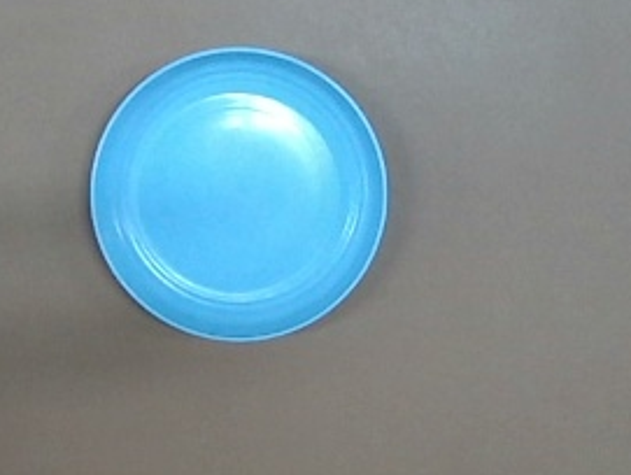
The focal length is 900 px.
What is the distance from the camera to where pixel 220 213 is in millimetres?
616

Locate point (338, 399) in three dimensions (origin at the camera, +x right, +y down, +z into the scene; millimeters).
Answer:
(15, 114, 648)

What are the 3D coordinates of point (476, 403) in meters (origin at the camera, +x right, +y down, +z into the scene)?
(0.112, 0.117, 0.655)

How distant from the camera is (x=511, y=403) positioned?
657 millimetres

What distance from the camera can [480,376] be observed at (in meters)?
0.652

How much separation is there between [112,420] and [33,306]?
0.099m

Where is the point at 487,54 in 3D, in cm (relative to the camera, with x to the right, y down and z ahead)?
(11.5, -12.4, 61.5)

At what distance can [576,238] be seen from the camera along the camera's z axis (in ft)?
2.099

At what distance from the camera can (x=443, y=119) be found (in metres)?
0.620

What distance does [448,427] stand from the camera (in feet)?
2.153

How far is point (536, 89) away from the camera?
0.621 meters

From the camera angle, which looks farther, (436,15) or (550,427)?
(550,427)

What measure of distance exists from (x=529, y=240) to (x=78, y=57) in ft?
1.100

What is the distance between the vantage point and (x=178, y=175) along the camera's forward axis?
61.0 centimetres

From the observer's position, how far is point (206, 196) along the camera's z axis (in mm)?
614

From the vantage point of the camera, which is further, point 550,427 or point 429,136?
point 550,427

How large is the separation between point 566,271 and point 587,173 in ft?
0.227

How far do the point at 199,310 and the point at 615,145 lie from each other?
307 millimetres

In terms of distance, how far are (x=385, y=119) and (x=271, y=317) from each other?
0.510 ft

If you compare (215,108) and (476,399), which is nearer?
(215,108)

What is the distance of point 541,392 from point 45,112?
15.67 inches
